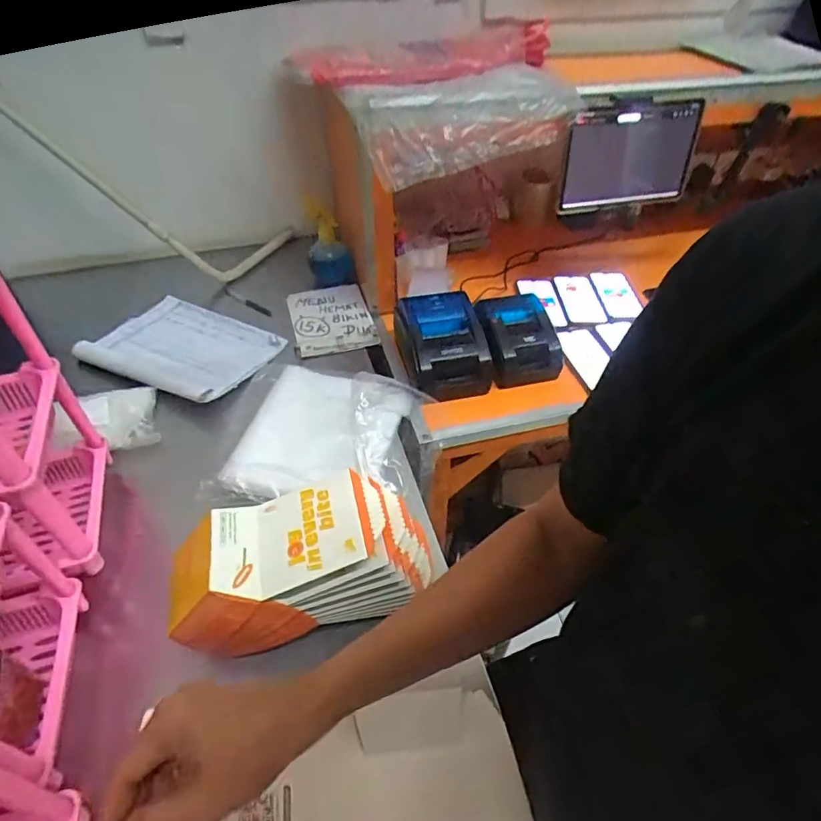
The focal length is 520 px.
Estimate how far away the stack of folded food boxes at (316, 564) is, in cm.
54.4
